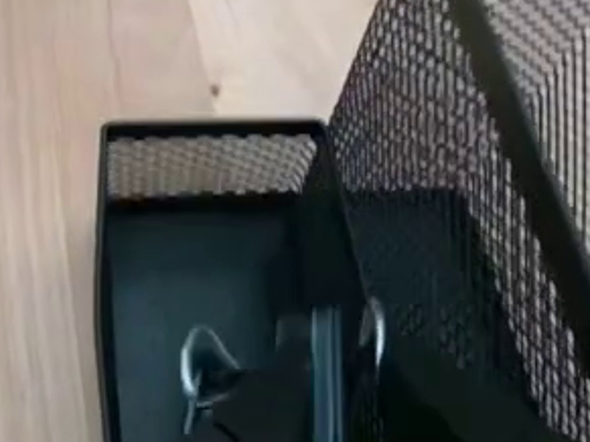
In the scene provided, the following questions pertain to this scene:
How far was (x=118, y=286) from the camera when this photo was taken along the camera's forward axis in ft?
0.54

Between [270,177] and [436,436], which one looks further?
[270,177]

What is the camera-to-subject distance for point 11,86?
189 millimetres

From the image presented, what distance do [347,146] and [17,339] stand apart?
90 millimetres

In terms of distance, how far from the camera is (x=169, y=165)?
15.8 centimetres

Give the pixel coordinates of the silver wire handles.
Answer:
(207, 370)

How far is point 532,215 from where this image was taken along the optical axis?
82 mm

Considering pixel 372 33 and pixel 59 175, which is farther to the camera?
pixel 59 175

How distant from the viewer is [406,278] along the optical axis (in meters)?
0.12

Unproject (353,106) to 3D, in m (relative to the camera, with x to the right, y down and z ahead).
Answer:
(0.012, -0.024, 0.139)

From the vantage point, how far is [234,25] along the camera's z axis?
0.22 meters

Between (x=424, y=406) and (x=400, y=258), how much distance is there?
0.04 meters

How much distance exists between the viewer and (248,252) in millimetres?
177

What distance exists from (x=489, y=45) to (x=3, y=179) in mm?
134

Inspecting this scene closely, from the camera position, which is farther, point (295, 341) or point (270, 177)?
point (270, 177)

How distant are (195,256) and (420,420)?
0.10 meters

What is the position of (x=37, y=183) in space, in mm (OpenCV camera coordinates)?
(-70, -10, 176)

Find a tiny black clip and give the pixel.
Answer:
(323,392)

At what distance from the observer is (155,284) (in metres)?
0.17
